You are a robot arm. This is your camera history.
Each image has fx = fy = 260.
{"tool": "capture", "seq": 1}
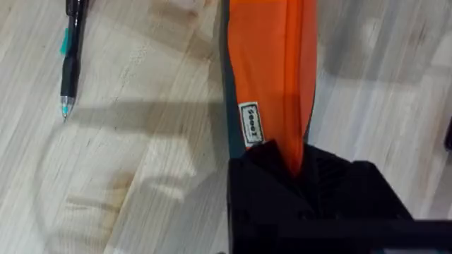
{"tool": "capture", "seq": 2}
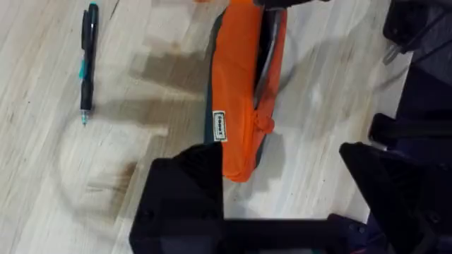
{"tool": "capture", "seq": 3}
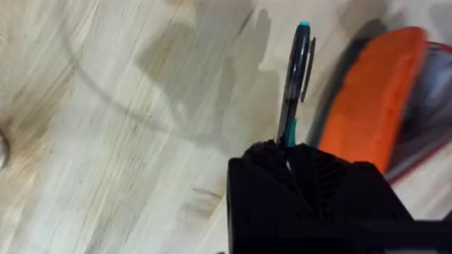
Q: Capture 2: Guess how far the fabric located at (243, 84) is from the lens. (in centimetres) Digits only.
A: 25.8
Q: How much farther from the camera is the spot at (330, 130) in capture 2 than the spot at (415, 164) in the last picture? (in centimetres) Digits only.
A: 13.2
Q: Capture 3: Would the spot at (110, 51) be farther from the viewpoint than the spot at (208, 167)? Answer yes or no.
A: no
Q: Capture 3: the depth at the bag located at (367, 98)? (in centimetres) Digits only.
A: 24.8
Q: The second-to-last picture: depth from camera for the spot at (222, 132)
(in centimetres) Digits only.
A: 30.3
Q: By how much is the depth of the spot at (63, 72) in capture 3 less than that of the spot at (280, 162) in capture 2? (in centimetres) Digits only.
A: 9.6
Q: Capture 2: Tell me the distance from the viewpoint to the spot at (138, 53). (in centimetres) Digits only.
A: 32.6
